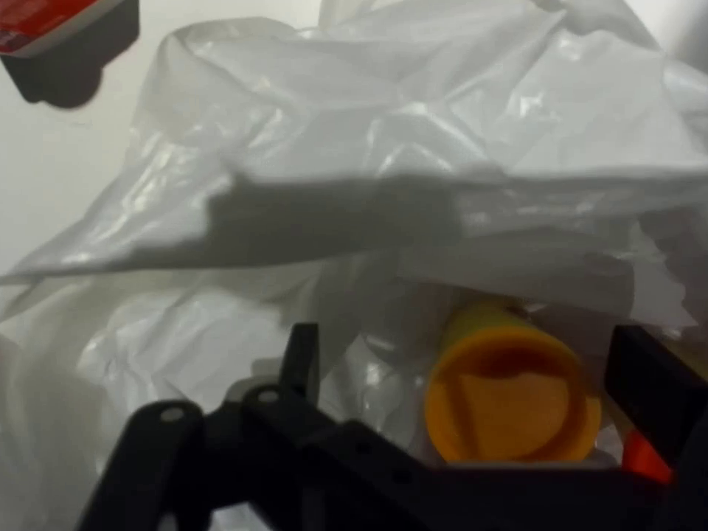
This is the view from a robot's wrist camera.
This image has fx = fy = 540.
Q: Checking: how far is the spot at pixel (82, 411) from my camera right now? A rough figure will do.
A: 17 cm
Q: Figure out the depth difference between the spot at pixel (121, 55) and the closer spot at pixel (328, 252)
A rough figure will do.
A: 9 cm
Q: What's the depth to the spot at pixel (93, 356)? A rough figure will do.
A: 17 cm
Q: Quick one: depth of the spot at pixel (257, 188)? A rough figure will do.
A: 12 cm
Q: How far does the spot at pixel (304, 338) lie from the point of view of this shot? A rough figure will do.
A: 14 cm
